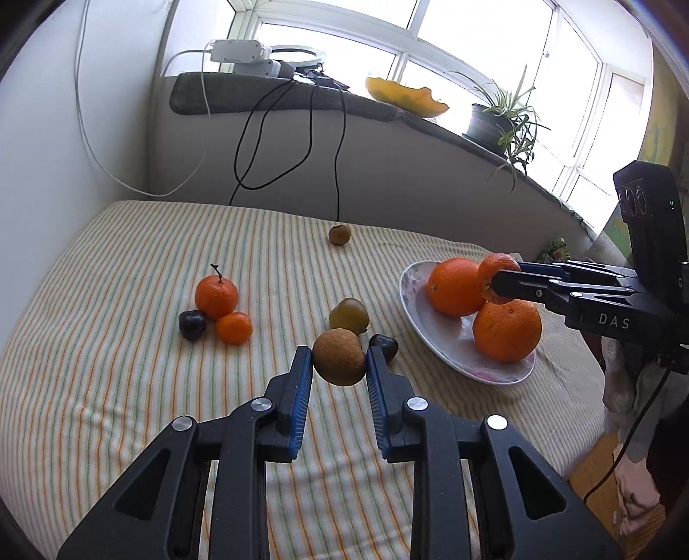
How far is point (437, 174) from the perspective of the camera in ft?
1.656

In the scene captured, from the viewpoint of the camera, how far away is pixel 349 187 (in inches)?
19.51

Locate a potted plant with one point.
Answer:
(495, 121)

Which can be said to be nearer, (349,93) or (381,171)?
(349,93)

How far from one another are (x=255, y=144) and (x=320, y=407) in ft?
1.378

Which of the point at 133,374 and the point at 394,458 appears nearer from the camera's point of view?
the point at 394,458

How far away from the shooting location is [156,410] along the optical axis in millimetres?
127

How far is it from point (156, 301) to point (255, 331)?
0.095 m

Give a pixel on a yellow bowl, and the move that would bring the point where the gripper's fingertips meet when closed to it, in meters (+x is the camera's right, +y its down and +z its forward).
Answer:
(405, 97), offset (0.127, -0.396, 0.270)

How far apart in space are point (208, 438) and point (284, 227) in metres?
0.293

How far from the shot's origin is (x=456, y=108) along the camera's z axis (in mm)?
1034

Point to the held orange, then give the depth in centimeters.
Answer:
(493, 268), 16.2 centimeters

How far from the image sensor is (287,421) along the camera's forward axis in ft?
0.233

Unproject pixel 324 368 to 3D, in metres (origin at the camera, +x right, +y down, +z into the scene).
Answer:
(-0.006, 0.035, 0.110)

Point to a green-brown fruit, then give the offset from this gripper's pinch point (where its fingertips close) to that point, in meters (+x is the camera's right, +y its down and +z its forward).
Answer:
[349,315], offset (0.009, -0.011, 0.082)

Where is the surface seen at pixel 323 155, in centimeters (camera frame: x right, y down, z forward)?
(-2.8, -23.7, 43.8)

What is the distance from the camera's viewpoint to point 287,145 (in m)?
0.409

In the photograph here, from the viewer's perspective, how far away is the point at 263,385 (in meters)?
0.167

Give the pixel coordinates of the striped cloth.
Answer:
(129,345)

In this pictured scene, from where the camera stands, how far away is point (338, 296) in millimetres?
261

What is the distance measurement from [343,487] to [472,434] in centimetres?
10.6

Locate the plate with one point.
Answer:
(431, 340)

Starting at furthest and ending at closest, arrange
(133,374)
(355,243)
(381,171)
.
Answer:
(381,171), (355,243), (133,374)
